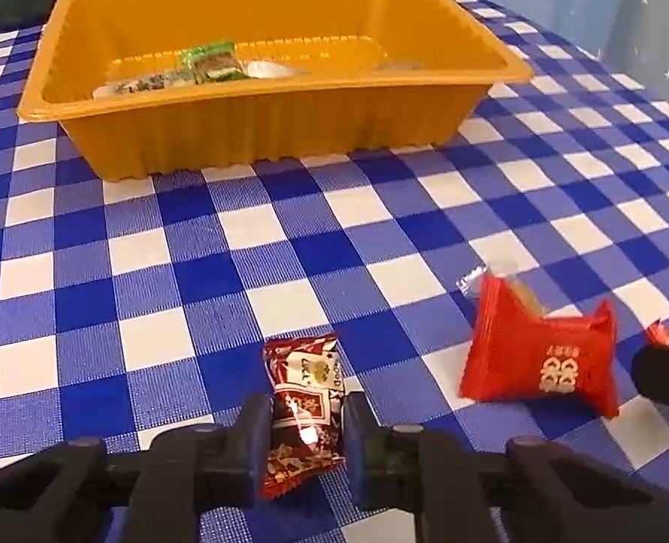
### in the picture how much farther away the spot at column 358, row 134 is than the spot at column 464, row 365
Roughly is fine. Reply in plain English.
The offset in depth of the spot at column 358, row 134 relative to the spot at column 464, row 365 is 0.09 metres.

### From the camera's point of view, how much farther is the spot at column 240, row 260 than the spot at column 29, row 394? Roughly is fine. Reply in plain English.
The difference in camera distance, the spot at column 240, row 260 minus the spot at column 29, row 394, is 0.06 metres.

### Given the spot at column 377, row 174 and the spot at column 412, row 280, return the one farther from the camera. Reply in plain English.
Comparing the spot at column 377, row 174 with the spot at column 412, row 280, the object at greater depth is the spot at column 377, row 174.

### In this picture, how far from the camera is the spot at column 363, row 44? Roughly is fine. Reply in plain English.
In camera coordinates, the spot at column 363, row 44 has a depth of 0.43 metres.

